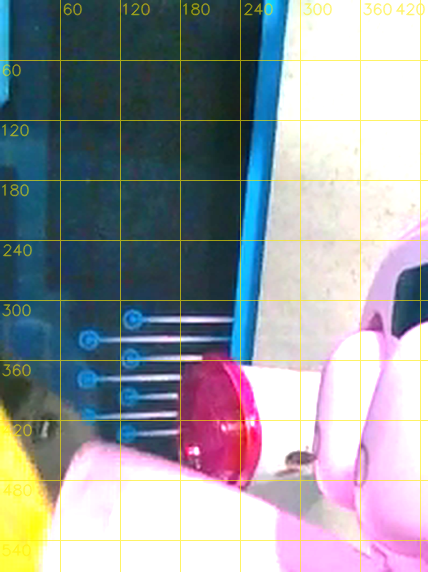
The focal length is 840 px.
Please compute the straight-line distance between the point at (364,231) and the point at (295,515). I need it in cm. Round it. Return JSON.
{"estimate_cm": 23}
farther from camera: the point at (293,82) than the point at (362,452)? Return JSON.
{"estimate": true}
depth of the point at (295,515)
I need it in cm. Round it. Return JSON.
{"estimate_cm": 64}
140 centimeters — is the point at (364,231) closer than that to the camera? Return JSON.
{"estimate": true}
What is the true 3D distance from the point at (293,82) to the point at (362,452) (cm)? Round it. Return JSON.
{"estimate_cm": 61}
